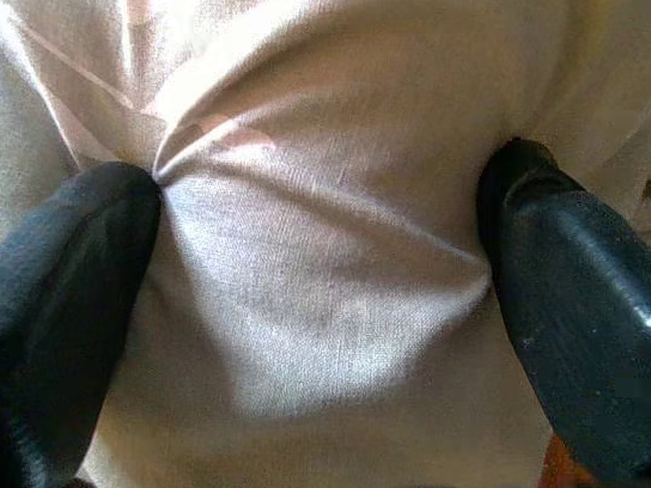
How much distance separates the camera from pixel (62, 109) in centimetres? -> 8.1
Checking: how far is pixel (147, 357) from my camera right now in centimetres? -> 8.1
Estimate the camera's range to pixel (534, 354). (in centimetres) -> 7.7
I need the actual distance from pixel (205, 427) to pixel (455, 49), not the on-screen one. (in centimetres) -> 7.4
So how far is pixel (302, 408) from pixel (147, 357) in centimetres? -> 2.8
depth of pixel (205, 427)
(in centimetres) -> 8.2
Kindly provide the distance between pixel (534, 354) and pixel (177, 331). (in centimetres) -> 6.0
